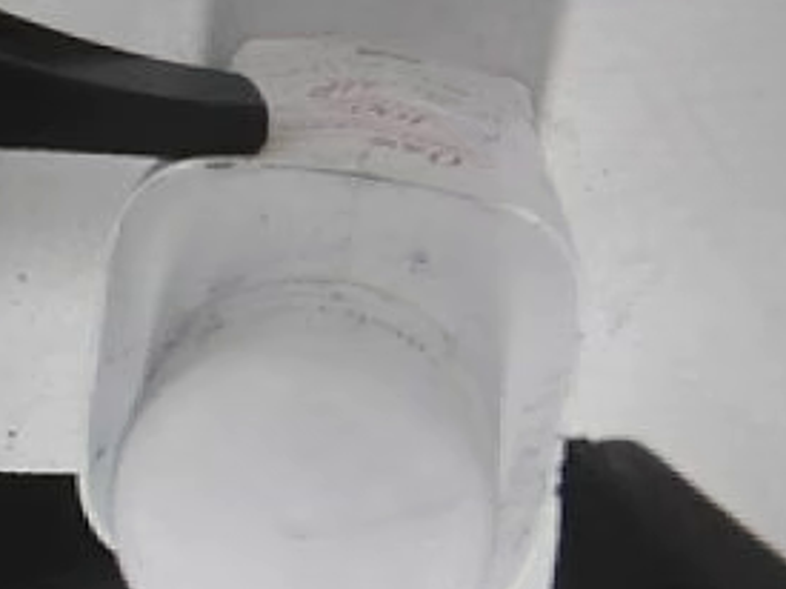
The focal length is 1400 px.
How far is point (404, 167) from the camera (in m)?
0.161
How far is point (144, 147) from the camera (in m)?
0.160
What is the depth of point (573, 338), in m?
0.157
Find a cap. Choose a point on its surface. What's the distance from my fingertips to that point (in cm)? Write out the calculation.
Where the fingertips would meet: at (207, 548), depth ≈ 12.1 cm
Cap: at (298, 464), depth ≈ 13.3 cm
Ahead = object depth - fingertip depth = 13.3 - 12.1 = 1.2 cm
Right of the fingertips ≈ 0.8 cm
Down from the fingertips ≈ -0.6 cm
Total distance = √(ahead² + right² + down²) = √(1.2² + 0.8² + (-0.6)²) = 1.6 cm
